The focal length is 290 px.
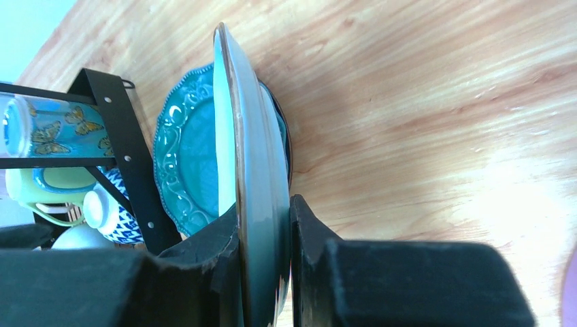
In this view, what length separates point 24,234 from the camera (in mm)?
162

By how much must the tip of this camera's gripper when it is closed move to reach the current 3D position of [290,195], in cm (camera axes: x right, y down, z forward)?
(1.2, 1.7, 16.2)

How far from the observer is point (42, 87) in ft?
2.159

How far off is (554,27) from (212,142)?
314 millimetres

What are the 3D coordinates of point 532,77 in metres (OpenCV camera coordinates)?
(0.174, -0.059, 0.204)

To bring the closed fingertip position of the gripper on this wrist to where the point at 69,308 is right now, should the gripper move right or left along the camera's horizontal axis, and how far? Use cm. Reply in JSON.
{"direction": "left", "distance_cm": 1.7}

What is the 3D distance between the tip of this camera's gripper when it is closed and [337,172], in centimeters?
14.5

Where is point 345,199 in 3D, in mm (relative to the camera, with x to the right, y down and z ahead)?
(57, 36, 280)

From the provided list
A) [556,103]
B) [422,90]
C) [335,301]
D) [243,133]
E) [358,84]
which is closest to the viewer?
[335,301]

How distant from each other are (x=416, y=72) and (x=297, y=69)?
0.116m

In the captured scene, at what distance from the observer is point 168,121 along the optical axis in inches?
14.35

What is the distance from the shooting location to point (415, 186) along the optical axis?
0.806 ft

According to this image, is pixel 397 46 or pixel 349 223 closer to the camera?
pixel 397 46

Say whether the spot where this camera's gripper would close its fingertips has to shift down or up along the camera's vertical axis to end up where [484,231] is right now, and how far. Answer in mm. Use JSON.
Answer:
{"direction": "down", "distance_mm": 35}

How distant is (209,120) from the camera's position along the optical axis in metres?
0.346

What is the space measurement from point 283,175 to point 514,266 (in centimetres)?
20.4

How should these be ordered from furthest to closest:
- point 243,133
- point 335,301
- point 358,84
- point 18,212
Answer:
point 18,212 > point 358,84 > point 243,133 > point 335,301

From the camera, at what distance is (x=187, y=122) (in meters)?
0.361

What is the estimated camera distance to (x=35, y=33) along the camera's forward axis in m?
0.623

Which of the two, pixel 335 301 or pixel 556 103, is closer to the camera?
pixel 335 301

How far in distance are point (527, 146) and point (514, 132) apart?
0.042 feet

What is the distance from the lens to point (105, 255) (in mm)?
34

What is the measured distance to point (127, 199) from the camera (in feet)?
1.168

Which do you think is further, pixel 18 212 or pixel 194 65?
pixel 18 212

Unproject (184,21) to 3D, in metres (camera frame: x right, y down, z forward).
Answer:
(-0.139, -0.192, 0.397)

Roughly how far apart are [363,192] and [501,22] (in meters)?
0.167

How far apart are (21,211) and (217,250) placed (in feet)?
2.991
